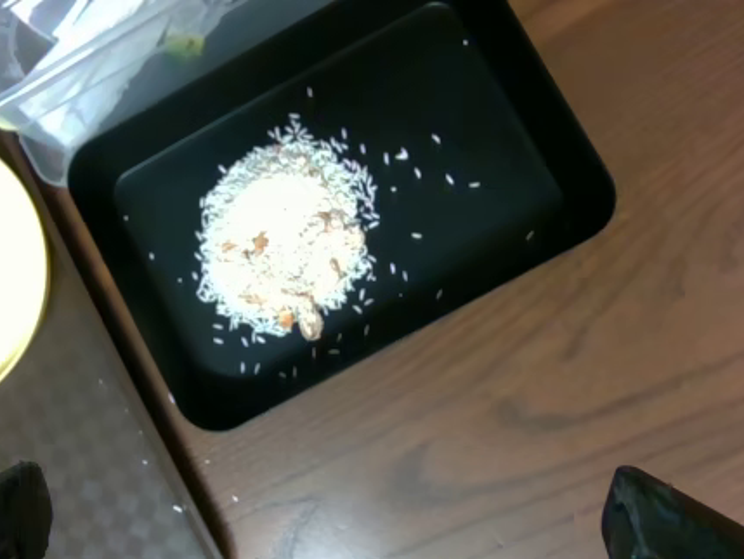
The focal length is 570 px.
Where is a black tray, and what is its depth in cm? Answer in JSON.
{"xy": [418, 68], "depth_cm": 35.1}
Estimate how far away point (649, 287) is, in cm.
33.7
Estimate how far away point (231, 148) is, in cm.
35.6
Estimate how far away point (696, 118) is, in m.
0.339
